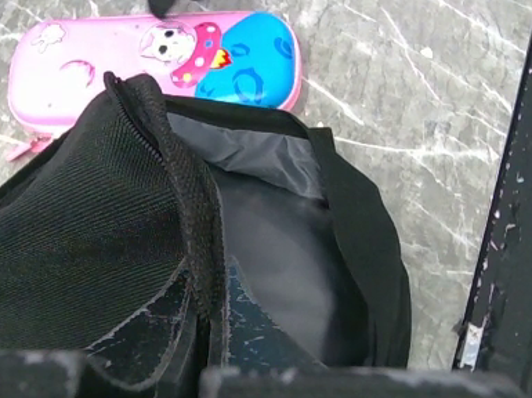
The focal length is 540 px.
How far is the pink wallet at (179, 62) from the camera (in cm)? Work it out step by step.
Physical span ≈ 21.8 cm
Edges: (8, 93), (295, 42)
Apparent span = sqrt((295 - 8)^2 + (93 - 42)^2) = 291 px
Distance = focal length * physical span / apparent span = 540 * 21.8 / 291 = 40.5 cm
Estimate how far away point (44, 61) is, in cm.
41.1
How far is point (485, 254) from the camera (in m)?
0.375
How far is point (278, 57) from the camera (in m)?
0.388
